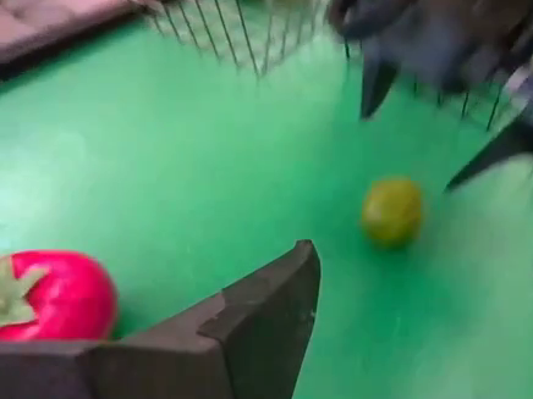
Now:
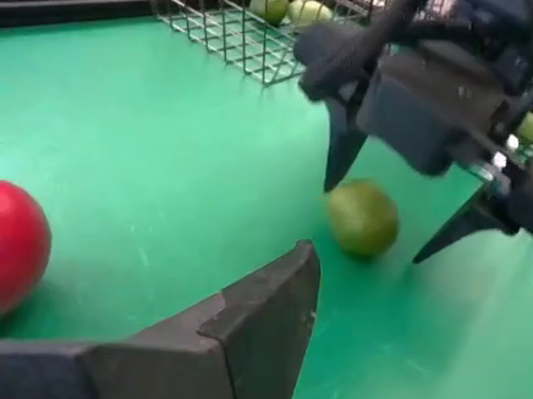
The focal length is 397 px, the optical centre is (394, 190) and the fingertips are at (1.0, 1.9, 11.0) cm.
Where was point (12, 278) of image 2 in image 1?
[99, 320]
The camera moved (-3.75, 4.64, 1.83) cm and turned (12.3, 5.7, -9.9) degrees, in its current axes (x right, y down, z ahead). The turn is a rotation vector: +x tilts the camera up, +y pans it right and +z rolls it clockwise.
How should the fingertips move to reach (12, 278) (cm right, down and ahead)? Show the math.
Same point in image 1: (99, 320)
Lens distortion: small
With the camera's turn undone = (99, 320) rotated by (-12.3, -5.7, 9.9) degrees = (-30, 371)
Parallax in y = 371 - 278 = 93 px
Pixels from centre = 371 - 190 = 181 px
Depth = (focal length * move down - pixels from centre * move ahead) / parallax = (397 * 4.64 - 181 * 1.83) / 93 = (1842.08 - 331.23) / 93 = 1510.85 / 93 = 16.2 cm
Right of the camera ~ -15.8 cm
Down from the camera ~ 3.7 cm
From the fingertips = (right, down, depth) - fingertips = (-15.8, 3.7, 16.2) - (1.0, 1.9, 11.0) = (-16.8, 1.8, 5.2) cm
Between the fingers? no
